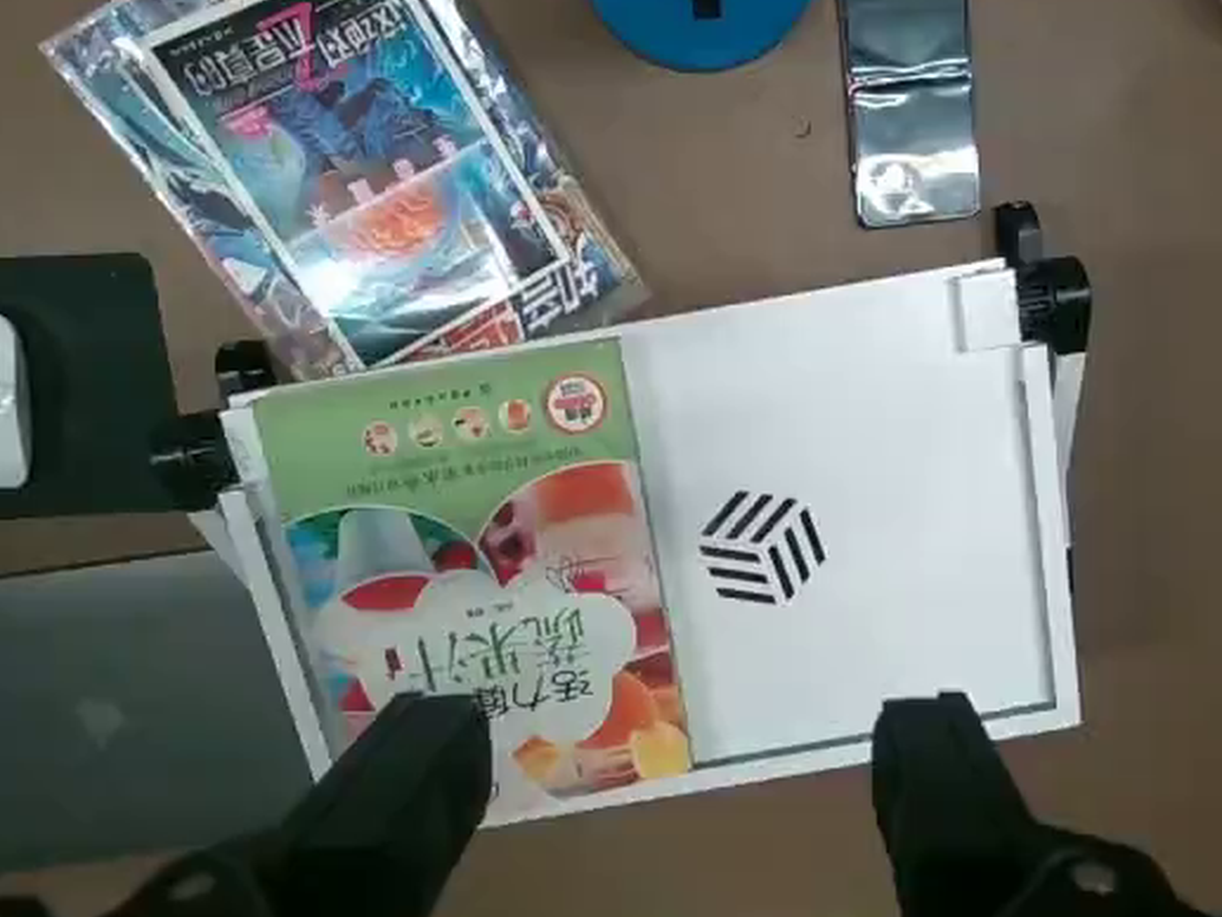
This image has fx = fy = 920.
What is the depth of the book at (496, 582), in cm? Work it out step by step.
Physical span ~ 18.7 cm
Edge pixels: (296, 618), (653, 555)
Apparent span = sqrt((653 - 296)**2 + (618 - 555)**2) = 363 px
Distance = focal length * physical span / apparent span = 920 * 18.7 / 363 = 47.4 cm
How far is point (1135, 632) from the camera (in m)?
0.626
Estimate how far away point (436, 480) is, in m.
0.443
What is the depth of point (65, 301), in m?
0.550
